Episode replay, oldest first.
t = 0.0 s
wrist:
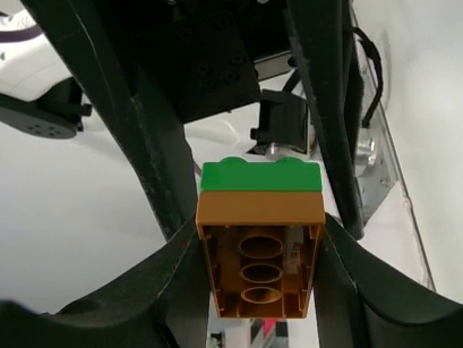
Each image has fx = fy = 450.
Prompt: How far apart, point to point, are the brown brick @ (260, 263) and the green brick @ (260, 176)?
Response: 2.7 cm.

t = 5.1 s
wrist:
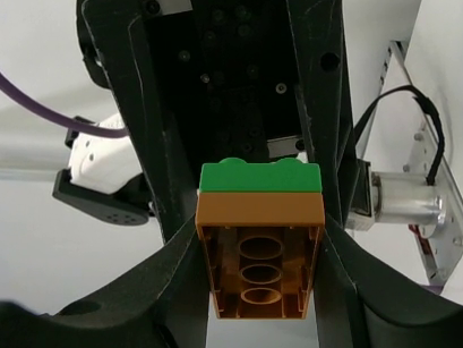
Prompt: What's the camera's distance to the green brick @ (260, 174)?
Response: 11.7 cm.

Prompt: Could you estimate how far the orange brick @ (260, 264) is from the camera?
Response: 12.3 cm.

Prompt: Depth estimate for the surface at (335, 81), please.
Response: 16.4 cm.

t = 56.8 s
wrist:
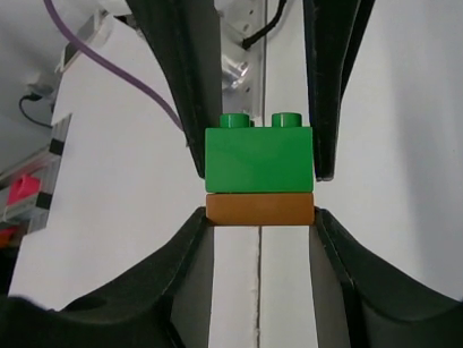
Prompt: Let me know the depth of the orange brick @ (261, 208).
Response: 13.1 cm.

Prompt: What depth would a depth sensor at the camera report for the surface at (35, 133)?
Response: 153.2 cm.

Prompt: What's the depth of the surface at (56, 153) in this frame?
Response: 87.4 cm.

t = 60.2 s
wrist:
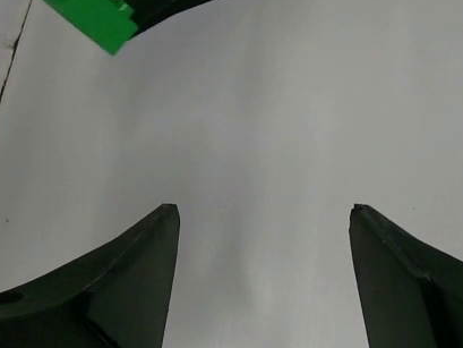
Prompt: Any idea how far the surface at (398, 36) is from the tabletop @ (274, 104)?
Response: 16.3 cm.

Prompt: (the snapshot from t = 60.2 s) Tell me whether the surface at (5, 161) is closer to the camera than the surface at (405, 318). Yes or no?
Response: No.

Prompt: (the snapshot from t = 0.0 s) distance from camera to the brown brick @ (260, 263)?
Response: 12.7 cm.

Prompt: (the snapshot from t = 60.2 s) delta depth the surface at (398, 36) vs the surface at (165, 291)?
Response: 32.9 cm.

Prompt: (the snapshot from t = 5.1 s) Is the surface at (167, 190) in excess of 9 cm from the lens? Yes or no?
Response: Yes.

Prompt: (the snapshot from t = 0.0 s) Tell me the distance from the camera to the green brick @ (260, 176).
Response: 11.6 cm.

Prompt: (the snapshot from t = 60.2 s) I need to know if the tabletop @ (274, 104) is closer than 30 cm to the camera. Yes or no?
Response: No.

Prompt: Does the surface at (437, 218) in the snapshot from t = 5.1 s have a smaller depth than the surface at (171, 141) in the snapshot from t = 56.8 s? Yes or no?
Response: Yes.

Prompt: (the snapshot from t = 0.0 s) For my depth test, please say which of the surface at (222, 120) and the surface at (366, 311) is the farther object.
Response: The surface at (222, 120).

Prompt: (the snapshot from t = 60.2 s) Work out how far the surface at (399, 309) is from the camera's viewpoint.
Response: 9.6 cm.

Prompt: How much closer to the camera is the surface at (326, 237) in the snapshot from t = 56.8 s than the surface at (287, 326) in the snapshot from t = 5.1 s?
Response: 135.0 cm.

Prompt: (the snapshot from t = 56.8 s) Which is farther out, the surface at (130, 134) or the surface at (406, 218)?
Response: The surface at (130, 134).

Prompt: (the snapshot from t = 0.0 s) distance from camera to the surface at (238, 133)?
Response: 52.2 cm.

